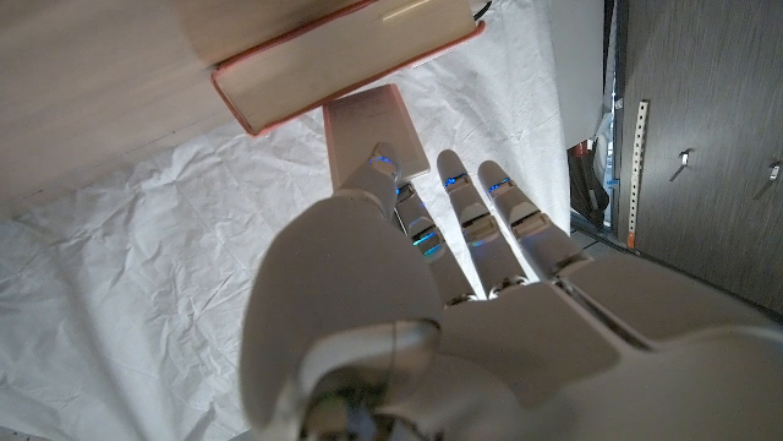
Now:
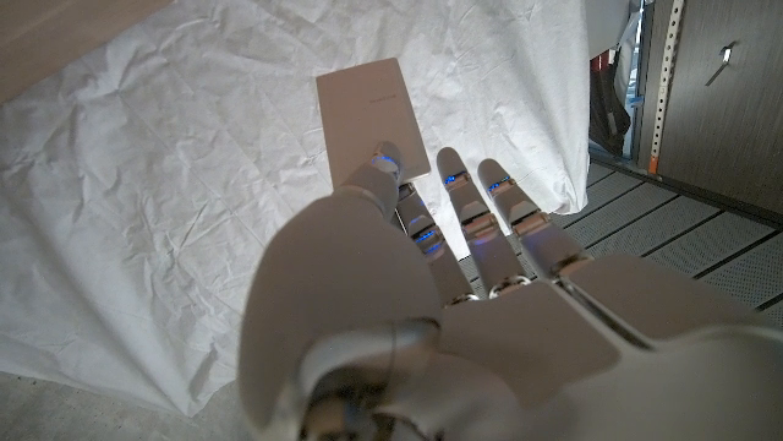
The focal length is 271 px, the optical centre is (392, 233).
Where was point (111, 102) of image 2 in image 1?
[168, 190]
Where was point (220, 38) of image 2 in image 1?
[268, 145]
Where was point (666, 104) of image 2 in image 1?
[638, 190]
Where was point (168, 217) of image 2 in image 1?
[195, 284]
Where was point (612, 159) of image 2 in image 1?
[594, 230]
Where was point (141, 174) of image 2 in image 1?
[179, 247]
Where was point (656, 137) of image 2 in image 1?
[632, 217]
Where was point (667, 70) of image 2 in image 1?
[637, 162]
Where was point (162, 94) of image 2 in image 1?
[211, 185]
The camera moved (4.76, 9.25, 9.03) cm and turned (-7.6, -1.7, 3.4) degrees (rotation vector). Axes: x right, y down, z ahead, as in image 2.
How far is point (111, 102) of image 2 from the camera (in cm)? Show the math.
Match in image 1: (168, 190)
Lens distortion: small, but non-square pixels can throw off triangulation
Depth ≈ 53.1 cm
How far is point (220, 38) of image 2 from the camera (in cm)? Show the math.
Match in image 1: (268, 145)
Lens distortion: small, but non-square pixels can throw off triangulation
Depth ≈ 52.7 cm
